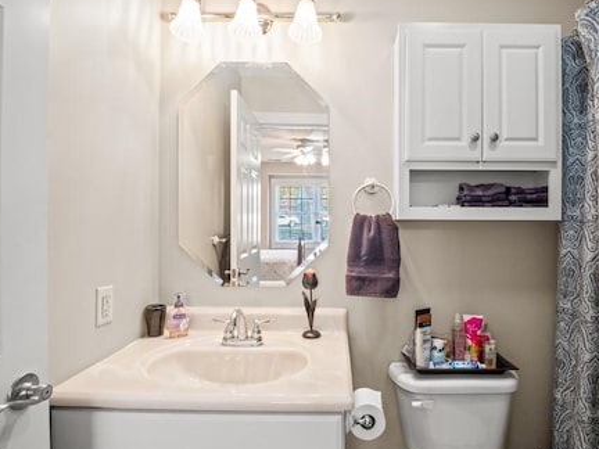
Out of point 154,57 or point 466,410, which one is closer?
point 466,410

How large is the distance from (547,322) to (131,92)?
1.74m

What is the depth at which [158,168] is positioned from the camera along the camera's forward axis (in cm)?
165

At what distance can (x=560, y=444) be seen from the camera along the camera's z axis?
1377 millimetres

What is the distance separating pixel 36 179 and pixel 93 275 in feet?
1.59

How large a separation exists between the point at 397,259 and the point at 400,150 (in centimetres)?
39

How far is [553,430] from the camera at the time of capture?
1416 mm

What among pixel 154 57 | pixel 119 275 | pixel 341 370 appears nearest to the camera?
pixel 341 370

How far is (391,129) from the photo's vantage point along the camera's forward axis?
1577mm

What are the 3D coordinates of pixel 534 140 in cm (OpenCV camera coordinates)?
(81, -29, 136)

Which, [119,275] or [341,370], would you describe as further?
[119,275]

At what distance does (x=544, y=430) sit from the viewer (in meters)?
1.52

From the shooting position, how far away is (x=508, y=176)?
1.52m

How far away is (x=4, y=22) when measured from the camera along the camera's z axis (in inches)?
29.3

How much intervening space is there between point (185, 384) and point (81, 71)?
882 millimetres

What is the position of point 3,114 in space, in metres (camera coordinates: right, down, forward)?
(-0.49, -0.18, 0.74)

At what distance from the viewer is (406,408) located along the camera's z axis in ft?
4.58

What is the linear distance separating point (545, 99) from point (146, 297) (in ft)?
5.18

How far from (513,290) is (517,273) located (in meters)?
0.07

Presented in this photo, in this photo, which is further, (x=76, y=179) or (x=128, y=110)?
(x=128, y=110)

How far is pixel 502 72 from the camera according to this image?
1.37m

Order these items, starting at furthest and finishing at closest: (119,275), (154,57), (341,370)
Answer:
(154,57)
(119,275)
(341,370)

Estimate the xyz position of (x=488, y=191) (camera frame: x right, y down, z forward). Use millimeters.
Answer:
(676, -116, 1412)
